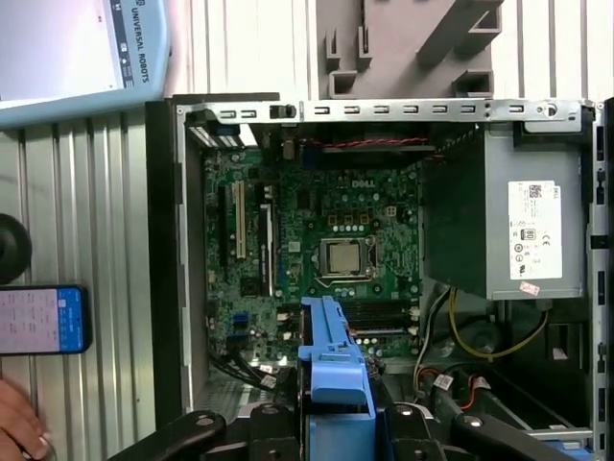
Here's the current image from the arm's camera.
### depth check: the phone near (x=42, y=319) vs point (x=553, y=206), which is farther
the phone near (x=42, y=319)

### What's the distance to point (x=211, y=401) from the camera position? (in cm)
37.7 cm

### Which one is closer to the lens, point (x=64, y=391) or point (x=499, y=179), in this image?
point (x=499, y=179)

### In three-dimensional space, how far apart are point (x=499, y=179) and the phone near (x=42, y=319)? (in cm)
49.4 cm

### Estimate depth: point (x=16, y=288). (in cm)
43.0 cm

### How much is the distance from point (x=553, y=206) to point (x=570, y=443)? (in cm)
18.9 cm

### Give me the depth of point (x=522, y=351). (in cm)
41.1 cm

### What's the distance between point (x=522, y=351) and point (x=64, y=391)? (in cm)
52.8 cm

